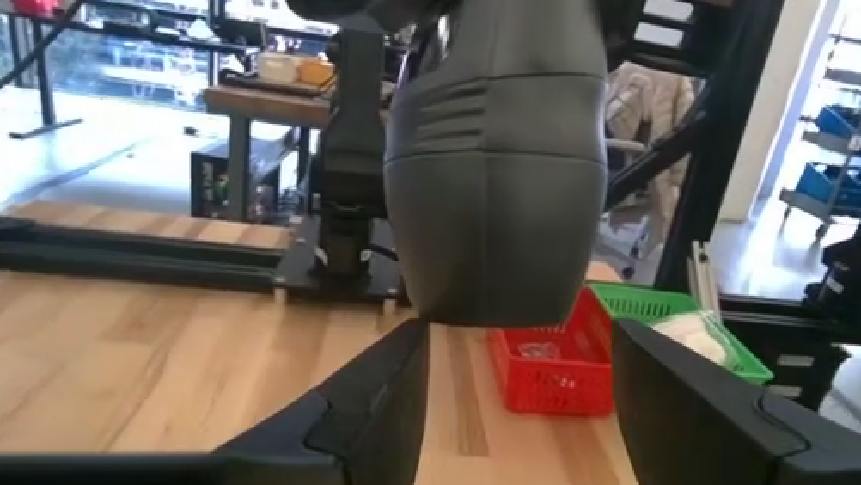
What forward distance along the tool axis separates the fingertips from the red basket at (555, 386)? about 27.4 cm
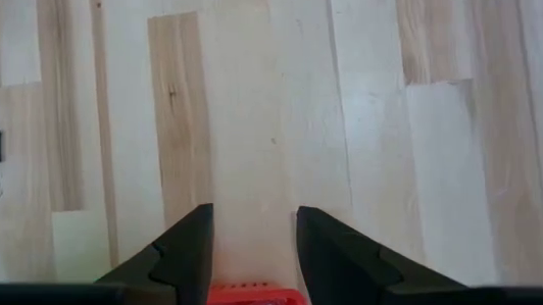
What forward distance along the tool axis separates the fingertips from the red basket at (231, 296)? about 4.7 cm
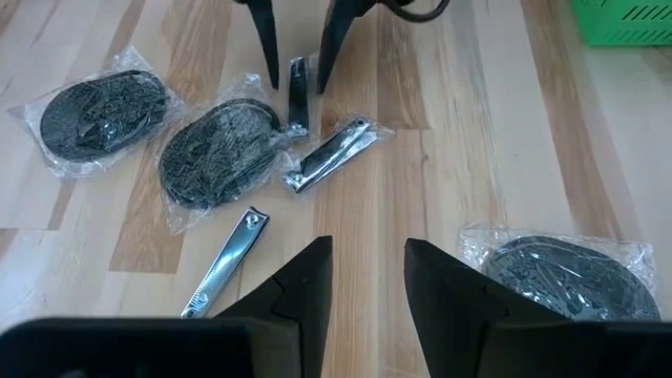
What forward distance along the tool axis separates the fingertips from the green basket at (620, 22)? about 19.7 cm
